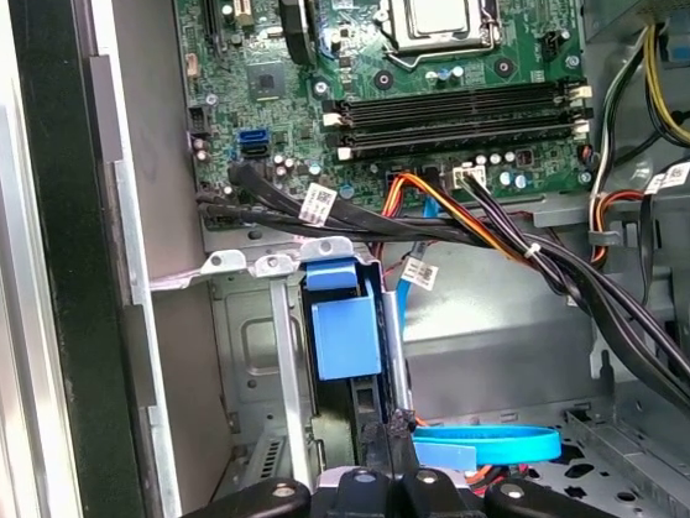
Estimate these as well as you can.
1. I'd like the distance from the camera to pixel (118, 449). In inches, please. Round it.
6 in.
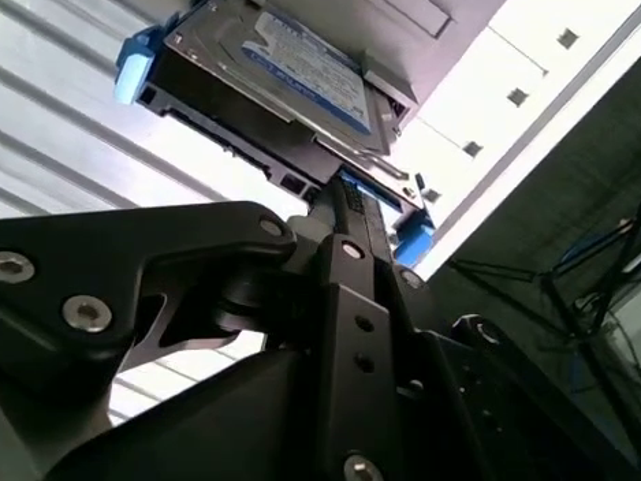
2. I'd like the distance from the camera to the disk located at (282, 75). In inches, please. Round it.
8 in.
